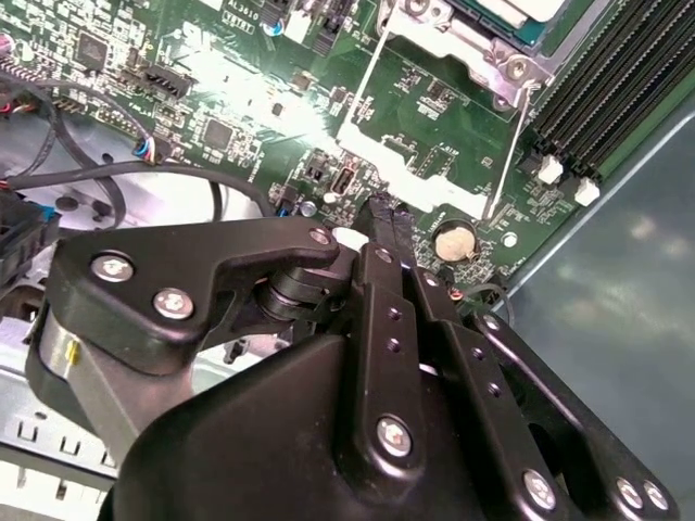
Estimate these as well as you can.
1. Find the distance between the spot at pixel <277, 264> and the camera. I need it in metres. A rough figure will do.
Approximately 0.10 metres.
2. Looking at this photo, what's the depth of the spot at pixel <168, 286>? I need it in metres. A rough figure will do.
Approximately 0.07 metres.
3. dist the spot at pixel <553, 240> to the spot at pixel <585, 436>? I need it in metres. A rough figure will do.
Approximately 0.14 metres.
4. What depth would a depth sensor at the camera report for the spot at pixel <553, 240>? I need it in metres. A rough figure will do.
Approximately 0.21 metres.
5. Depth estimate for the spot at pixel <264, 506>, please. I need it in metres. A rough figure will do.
Approximately 0.05 metres.
